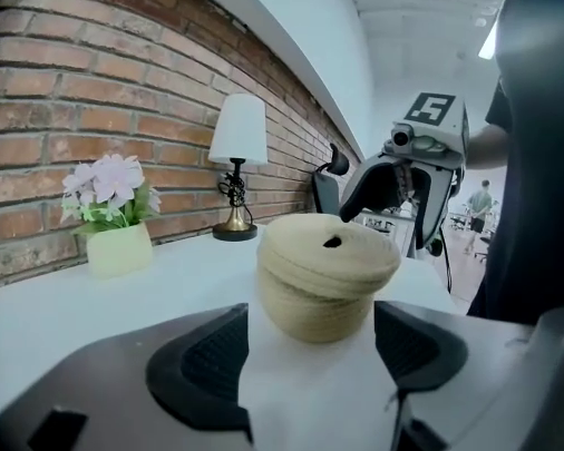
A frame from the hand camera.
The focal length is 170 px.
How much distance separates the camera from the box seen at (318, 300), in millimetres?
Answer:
138mm
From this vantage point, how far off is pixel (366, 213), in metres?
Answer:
1.491m
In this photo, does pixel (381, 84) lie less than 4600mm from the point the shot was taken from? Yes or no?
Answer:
yes
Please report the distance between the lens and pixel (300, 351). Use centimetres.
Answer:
15.5cm
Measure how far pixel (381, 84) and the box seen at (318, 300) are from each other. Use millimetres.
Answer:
3733mm
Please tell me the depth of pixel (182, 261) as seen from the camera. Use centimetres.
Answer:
32.8cm
